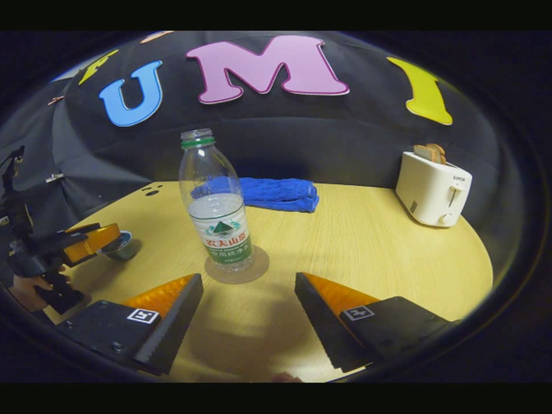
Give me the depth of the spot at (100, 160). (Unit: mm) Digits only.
534
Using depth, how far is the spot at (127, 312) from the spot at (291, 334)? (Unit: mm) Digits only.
186
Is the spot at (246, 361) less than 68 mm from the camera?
Nope.
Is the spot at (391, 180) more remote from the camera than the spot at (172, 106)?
Yep.
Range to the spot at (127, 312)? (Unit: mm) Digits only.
57
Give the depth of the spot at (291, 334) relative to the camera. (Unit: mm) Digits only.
173
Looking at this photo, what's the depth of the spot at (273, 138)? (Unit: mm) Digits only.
552
